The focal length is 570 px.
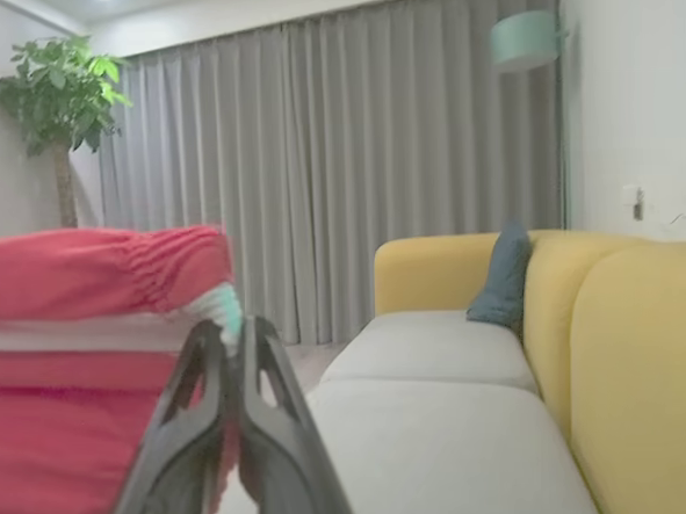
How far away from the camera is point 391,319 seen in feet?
7.867

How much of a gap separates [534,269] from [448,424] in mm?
966

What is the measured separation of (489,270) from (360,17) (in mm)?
2013

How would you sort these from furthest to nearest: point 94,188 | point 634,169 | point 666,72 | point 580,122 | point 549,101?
point 94,188, point 549,101, point 580,122, point 634,169, point 666,72

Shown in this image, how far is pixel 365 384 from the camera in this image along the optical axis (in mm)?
1380

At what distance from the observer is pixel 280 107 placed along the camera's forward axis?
146.23 inches

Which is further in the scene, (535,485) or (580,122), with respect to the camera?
(580,122)

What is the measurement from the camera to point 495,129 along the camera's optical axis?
3540 millimetres

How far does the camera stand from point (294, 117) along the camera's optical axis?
3708 mm

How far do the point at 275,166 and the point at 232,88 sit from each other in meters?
0.589

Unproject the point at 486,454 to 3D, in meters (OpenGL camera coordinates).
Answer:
(0.230, -0.323, -0.975)

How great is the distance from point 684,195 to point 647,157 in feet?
1.152

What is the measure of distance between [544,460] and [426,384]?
431 millimetres

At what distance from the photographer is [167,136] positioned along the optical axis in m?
3.846

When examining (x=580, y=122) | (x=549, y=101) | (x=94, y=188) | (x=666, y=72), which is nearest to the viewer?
(x=666, y=72)

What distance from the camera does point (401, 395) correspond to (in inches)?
51.29

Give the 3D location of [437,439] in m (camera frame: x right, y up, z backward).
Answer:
(0.162, -0.322, -1.039)

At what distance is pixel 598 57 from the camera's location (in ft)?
8.383

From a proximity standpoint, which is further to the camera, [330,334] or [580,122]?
[330,334]

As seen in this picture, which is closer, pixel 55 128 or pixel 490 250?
pixel 490 250

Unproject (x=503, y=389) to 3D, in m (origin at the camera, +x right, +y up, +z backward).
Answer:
(0.357, -0.304, -1.380)

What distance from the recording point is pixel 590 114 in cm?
274.3

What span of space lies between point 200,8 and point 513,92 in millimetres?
2008
